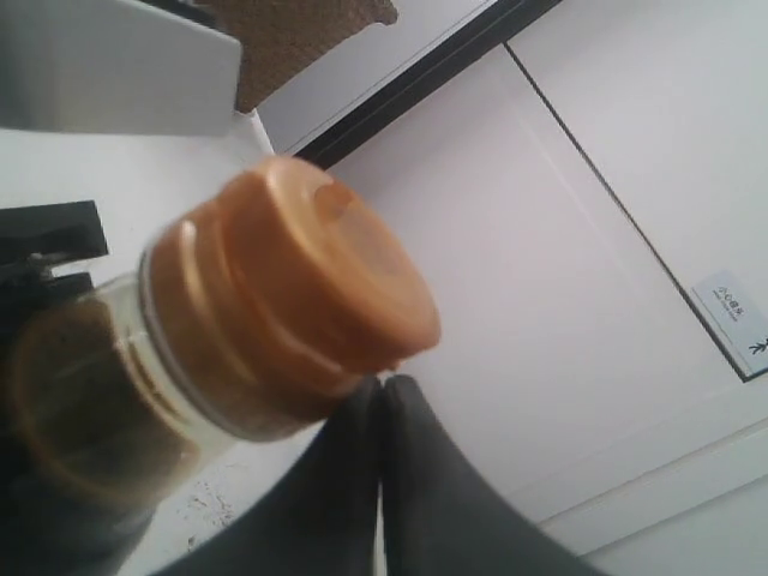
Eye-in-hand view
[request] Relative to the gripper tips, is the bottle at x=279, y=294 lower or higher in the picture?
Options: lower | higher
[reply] higher
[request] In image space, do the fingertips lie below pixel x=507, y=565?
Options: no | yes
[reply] no
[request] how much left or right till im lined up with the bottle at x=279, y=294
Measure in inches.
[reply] 0.6 in to the left
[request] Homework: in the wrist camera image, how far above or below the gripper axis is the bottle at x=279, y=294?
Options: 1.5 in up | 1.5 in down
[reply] 1.5 in up
